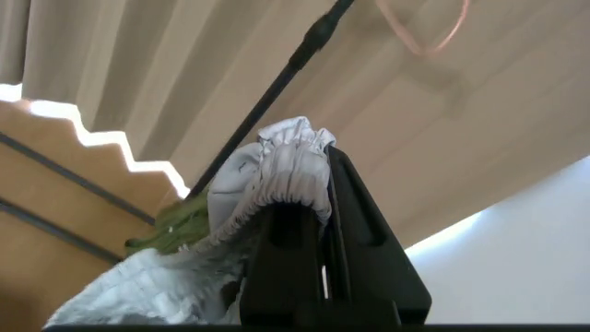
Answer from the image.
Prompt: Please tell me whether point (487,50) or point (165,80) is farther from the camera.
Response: point (165,80)

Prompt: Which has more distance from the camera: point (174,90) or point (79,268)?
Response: point (174,90)

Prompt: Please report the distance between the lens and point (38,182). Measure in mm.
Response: approx. 753 mm

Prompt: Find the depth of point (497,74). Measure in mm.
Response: approx. 738 mm

